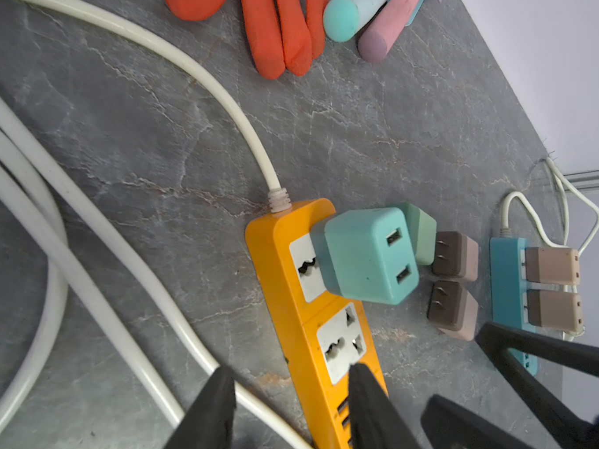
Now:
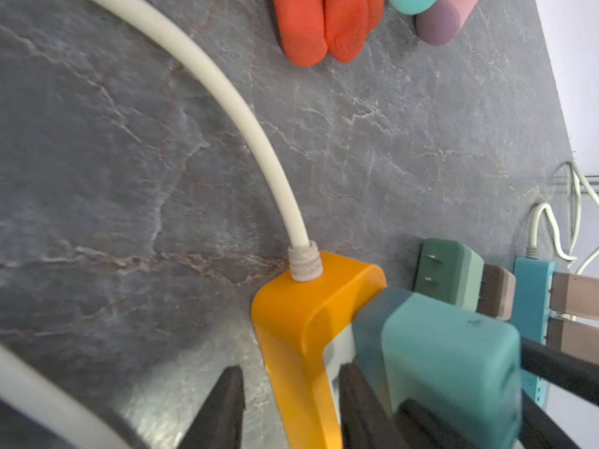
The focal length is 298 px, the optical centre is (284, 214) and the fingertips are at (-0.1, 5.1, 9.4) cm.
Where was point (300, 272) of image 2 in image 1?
[275, 206]
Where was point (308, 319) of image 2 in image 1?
[277, 223]
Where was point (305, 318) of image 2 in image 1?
[275, 223]
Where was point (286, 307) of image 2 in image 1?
[265, 225]
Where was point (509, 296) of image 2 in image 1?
[472, 259]
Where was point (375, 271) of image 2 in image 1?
[325, 201]
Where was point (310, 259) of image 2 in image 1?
[281, 196]
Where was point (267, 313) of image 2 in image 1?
[254, 230]
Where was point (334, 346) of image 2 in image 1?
[298, 247]
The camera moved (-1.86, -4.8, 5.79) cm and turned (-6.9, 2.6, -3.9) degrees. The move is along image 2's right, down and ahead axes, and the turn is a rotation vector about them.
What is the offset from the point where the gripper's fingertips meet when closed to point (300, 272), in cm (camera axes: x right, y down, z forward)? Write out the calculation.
Same point in image 1: (275, 206)
Lens distortion: small
Without the rotation = (275, 206) rotated by (6.9, -2.6, 3.9) degrees = (263, 169)
Shift in y = 169 − 272 = -103 px
Pixels from centre = 169 − 214 = -45 px
Depth = (focal length × move down − pixels from centre × move ahead) / shift = (298 × (-4.8) − (-45) × 5.79) / (-103) = (-1430.4 − (-260.55)) / (-103) = -1169.85 / (-103) = 11.4 cm
Right of the camera = (x − centre x) × depth / focal length = (300 − 284) × 11.4 / 298 = 0.6 cm
Down from the camera = (y − centre y) × depth / focal length = (272 − 214) × 11.4 / 298 = 2.2 cm
Offset = (right, down, depth) − fingertips = (0.6, 2.2, 11.4) − (-0.1, 5.1, 9.4) = (0.7, -2.9, 2.0) cm
Is that point where the fingertips would close? no
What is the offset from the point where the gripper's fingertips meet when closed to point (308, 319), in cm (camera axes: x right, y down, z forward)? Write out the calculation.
Same point in image 1: (277, 223)
Lens distortion: small
Without the rotation = (277, 223) rotated by (6.9, -2.6, 3.9) degrees = (264, 186)
Shift in y = 186 − 319 = -133 px
Pixels from centre = 186 − 214 = -28 px
Depth = (focal length × move down − pixels from centre × move ahead) / shift = (298 × (-4.8) − (-28) × 5.79) / (-133) = (-1430.4 − (-162.12)) / (-133) = -1268.28 / (-133) = 9.5 cm
Right of the camera ≈ 0.8 cm
Down from the camera ≈ 3.2 cm
Offset = (right, down, depth) − fingertips = (0.8, 3.2, 9.5) − (-0.1, 5.1, 9.4) = (0.9, -1.9, 0.1) cm
Is that point where the fingertips would close? maybe
